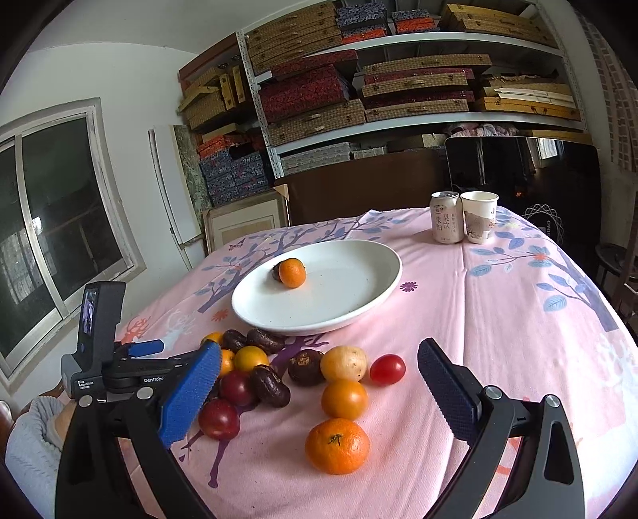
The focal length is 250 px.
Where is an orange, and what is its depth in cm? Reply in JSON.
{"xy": [292, 272], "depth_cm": 37.8}
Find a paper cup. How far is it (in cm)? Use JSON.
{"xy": [479, 216], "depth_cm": 34.8}
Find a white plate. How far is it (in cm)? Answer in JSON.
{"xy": [351, 287], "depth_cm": 36.0}
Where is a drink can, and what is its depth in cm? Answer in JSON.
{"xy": [446, 217], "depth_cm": 38.9}
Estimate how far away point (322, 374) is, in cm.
20.9
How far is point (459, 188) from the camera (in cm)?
93.6
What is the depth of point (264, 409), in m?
0.21
